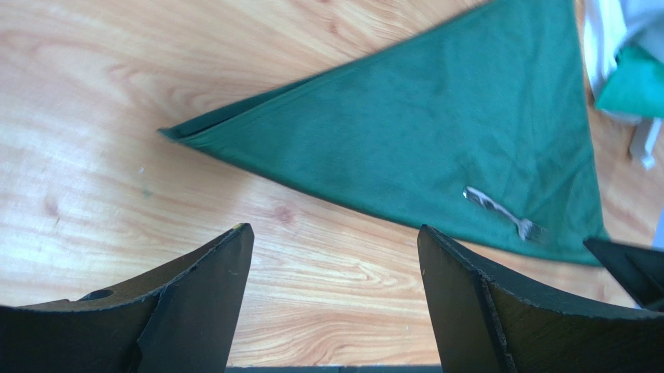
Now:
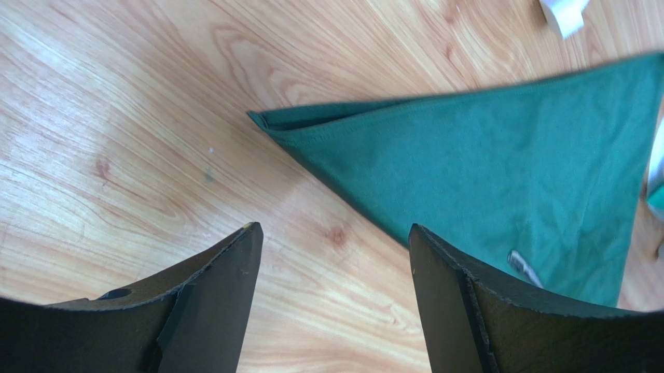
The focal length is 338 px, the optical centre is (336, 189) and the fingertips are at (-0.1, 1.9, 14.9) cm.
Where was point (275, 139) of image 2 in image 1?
[189, 145]
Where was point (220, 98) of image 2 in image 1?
[135, 124]
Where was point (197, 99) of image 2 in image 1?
[116, 130]
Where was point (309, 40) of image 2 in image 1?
[197, 55]
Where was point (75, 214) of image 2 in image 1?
[41, 250]
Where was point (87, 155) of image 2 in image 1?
[36, 200]
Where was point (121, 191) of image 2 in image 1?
[74, 222]
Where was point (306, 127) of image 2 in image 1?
[210, 128]
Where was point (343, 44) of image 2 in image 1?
[229, 49]
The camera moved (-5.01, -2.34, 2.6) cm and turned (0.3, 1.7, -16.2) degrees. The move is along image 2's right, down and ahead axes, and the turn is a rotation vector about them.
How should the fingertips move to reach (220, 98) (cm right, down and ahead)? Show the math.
In image 1: (135, 124)
Lens distortion: small
With the camera's turn undone = (135, 124) rotated by (-0.3, -1.7, 16.2) degrees = (148, 69)
Disparity in x = 148 − 220 = -72 px
Pixels from centre = 148 − 336 = -188 px
Depth = (focal length × move right − pixels from centre × move ahead) / disparity = (338 × (-5.01) − (-188) × 2.6) / (-72) = (-1693.38 − (-488.8)) / (-72) = -1204.58 / (-72) = 16.7 cm
Right of the camera = (x − centre x) × depth / focal length = (220 − 336) × 16.7 / 338 = -5.7 cm
Down from the camera = (y − centre y) × depth / focal length = (98 − 189) × 16.7 / 338 = -4.5 cm
Offset = (right, down, depth) − fingertips = (-5.7, -4.5, 16.7) − (-0.1, 1.9, 14.9) = (-5.6, -6.4, 1.8) cm
Would the fingertips close on that exact spot? no
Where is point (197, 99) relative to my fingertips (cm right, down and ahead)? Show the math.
In image 1: (116, 130)
Lens distortion: small
With the camera's turn undone = (116, 130) rotated by (-0.3, -1.7, 16.2) degrees = (128, 69)
Disparity in x = 128 − 197 = -69 px
Pixels from centre = 128 − 336 = -208 px
Depth = (focal length × move right − pixels from centre × move ahead) / disparity = (338 × (-5.01) − (-208) × 2.6) / (-69) = (-1693.38 − (-540.8)) / (-69) = -1152.58 / (-69) = 16.7 cm
Right of the camera = (x − centre x) × depth / focal length = (197 − 336) × 16.7 / 338 = -6.9 cm
Down from the camera = (y − centre y) × depth / focal length = (99 − 189) × 16.7 / 338 = -4.4 cm
Offset = (right, down, depth) − fingertips = (-6.9, -4.4, 16.7) − (-0.1, 1.9, 14.9) = (-6.8, -6.3, 1.8) cm
Would the fingertips close on that exact spot? no
